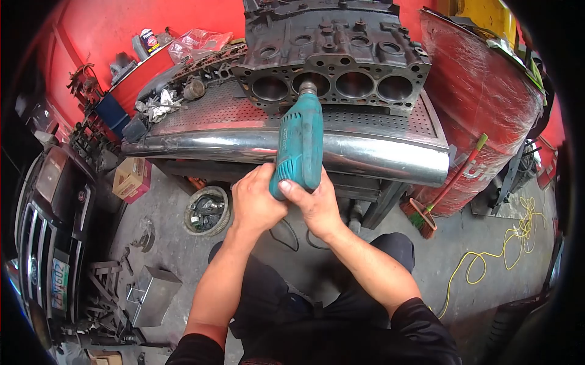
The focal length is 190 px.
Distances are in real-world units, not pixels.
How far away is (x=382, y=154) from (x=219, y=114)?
43.2 centimetres

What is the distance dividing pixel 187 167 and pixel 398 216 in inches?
41.37

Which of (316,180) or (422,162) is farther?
(422,162)

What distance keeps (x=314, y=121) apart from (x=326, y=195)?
0.111 m

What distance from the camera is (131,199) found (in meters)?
1.266

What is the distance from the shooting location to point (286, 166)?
25.9 cm

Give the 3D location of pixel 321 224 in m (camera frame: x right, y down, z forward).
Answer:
(0.052, 0.052, 0.266)

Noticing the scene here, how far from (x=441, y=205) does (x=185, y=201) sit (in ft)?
5.048

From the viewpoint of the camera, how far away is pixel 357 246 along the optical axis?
274mm

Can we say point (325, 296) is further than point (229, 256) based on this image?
Yes

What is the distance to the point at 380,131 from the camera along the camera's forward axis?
0.319 m

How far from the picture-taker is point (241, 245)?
286mm

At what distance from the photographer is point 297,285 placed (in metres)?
0.800

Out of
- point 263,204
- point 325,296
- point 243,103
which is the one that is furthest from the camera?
point 325,296

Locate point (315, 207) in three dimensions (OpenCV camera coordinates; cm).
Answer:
(4.1, 2.7, 26.0)

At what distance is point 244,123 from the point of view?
41.0cm

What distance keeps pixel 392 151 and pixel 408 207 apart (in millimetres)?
633

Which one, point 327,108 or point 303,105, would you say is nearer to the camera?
point 303,105

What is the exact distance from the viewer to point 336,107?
398 millimetres

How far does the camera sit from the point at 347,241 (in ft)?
0.896

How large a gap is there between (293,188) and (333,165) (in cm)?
15.4

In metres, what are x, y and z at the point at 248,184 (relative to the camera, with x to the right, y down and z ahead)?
(-0.056, -0.006, 0.277)

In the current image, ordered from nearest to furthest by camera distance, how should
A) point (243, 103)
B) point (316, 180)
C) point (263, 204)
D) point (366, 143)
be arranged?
point (316, 180), point (263, 204), point (366, 143), point (243, 103)
